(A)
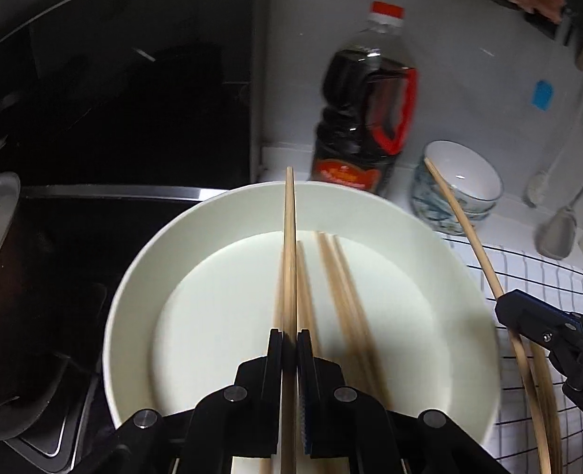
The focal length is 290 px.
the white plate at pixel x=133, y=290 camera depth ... 19 centimeters
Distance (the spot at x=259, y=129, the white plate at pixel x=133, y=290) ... 25 centimeters
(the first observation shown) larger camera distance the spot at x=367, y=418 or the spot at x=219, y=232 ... the spot at x=219, y=232
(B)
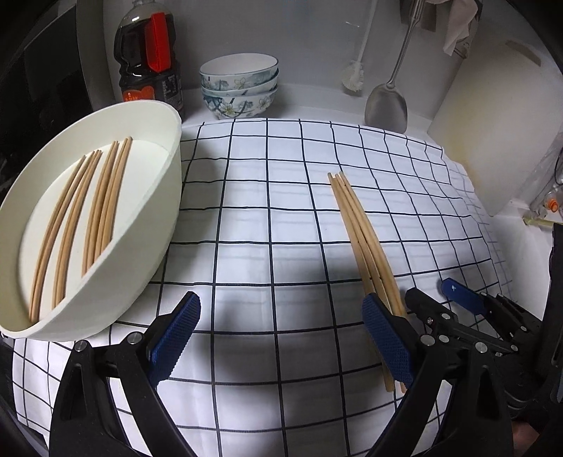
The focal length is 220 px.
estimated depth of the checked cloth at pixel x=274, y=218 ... 21 centimeters
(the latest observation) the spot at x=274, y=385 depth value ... 13 centimeters
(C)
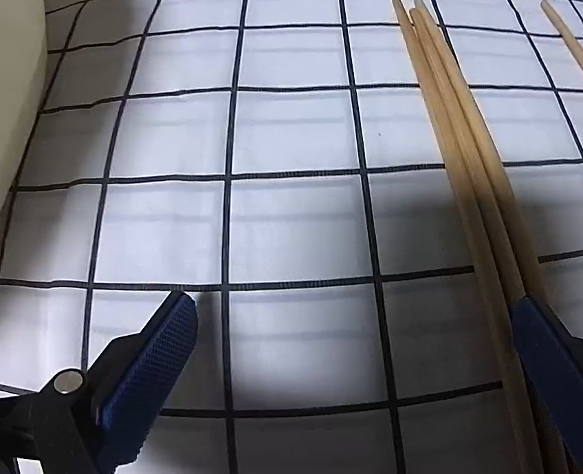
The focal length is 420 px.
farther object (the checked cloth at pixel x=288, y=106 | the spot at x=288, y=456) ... the checked cloth at pixel x=288, y=106
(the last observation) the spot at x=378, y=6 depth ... 18 centimeters
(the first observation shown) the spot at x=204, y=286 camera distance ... 25 centimeters
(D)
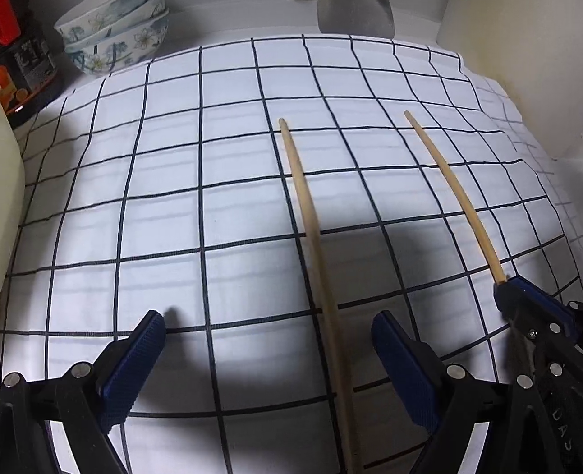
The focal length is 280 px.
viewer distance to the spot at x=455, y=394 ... 6 centimeters
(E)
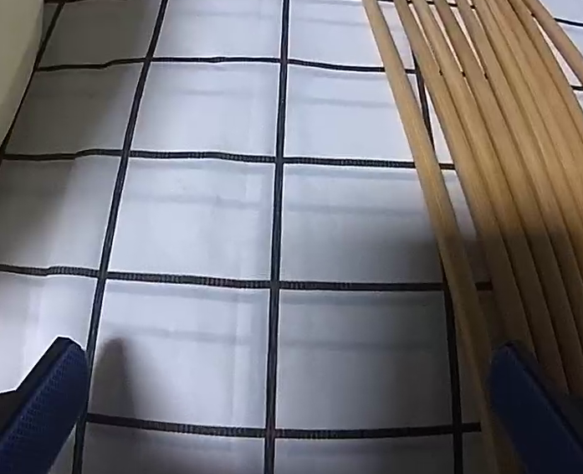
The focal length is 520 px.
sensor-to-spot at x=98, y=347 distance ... 13 centimeters
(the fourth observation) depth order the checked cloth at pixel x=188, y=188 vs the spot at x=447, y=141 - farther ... the spot at x=447, y=141
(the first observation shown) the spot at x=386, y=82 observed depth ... 24 centimeters
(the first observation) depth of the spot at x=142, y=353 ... 19 centimeters
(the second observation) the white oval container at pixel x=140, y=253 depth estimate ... 11 centimeters
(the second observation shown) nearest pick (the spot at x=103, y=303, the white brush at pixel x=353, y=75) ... the spot at x=103, y=303
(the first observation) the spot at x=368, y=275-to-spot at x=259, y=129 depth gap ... 8 centimeters
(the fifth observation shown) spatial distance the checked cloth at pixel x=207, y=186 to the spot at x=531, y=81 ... 12 centimeters
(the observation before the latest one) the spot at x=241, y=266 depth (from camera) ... 13 centimeters
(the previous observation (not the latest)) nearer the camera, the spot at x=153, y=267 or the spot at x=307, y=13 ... the spot at x=153, y=267
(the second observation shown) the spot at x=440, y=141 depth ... 38 centimeters
